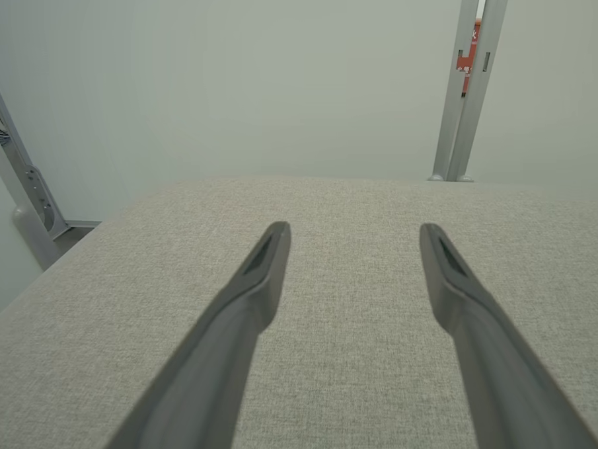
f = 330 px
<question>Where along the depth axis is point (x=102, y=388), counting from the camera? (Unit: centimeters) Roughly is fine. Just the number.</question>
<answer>21</answer>
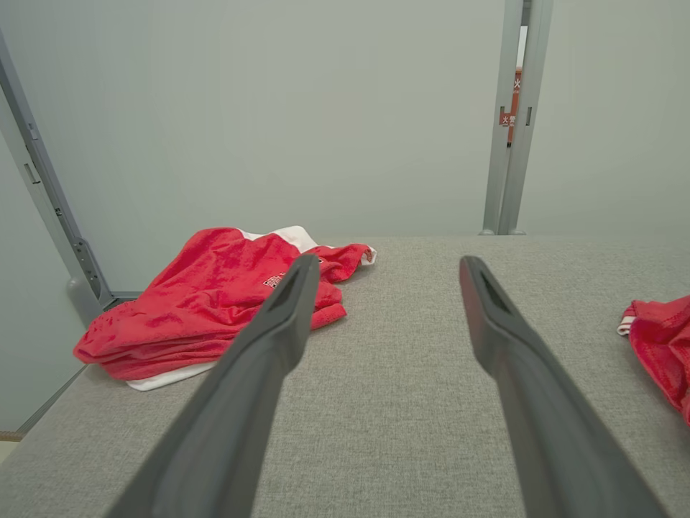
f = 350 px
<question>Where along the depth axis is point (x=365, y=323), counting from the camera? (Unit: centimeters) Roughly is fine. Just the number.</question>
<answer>32</answer>
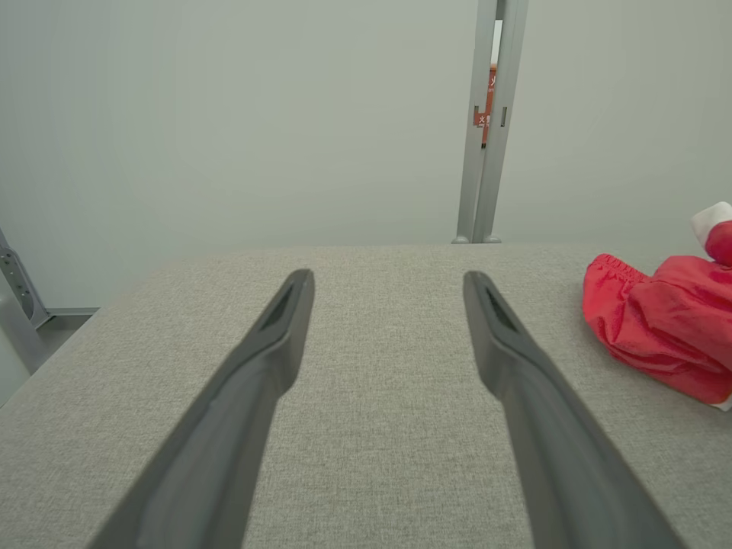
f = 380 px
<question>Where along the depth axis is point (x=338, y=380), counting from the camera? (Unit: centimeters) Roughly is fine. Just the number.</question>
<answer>28</answer>
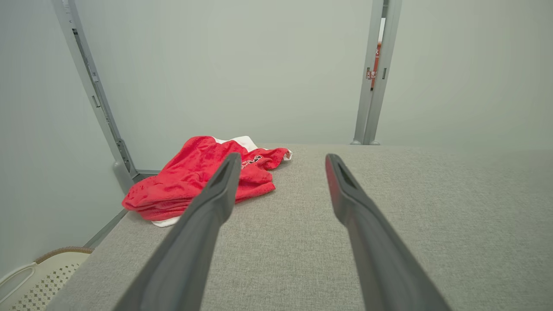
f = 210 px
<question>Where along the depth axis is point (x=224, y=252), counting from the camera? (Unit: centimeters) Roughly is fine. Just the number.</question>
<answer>25</answer>
